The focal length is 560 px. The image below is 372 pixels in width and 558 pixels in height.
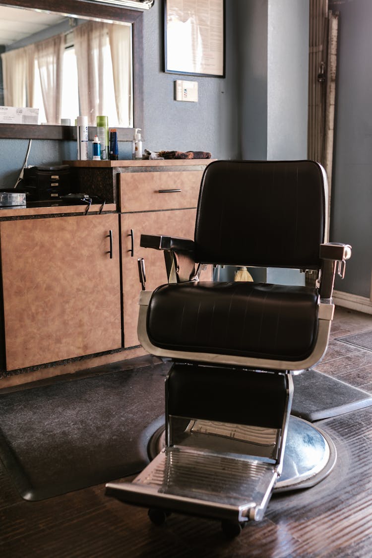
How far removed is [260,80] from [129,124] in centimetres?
94

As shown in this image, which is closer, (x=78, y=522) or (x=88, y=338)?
(x=78, y=522)

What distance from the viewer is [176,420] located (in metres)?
1.82

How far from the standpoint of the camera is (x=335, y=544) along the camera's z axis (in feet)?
5.05

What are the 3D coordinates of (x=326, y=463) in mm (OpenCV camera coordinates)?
(482, 631, 1935)

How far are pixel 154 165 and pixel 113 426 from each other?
54.0 inches

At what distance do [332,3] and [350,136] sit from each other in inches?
37.9

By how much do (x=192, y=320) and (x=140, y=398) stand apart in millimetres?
961

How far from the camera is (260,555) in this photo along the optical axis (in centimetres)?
149

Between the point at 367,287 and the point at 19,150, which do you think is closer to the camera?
the point at 19,150

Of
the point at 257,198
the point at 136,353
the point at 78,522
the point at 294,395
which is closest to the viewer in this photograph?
the point at 78,522

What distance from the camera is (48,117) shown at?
307 cm

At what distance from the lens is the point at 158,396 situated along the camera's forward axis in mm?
2561

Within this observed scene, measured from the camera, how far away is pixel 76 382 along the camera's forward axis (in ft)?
9.02

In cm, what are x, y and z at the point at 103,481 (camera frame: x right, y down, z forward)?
(-27, 67, 185)

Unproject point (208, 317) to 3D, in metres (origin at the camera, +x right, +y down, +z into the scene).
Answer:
(0.07, 0.11, 1.69)

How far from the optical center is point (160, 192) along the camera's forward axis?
297cm

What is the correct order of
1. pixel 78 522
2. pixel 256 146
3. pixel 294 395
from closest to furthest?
pixel 78 522
pixel 294 395
pixel 256 146

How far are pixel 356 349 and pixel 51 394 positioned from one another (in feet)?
5.68

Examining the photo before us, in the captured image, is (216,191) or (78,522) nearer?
(78,522)

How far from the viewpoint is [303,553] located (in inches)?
59.0

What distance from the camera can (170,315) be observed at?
173 cm

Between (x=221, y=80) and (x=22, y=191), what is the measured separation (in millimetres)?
1647
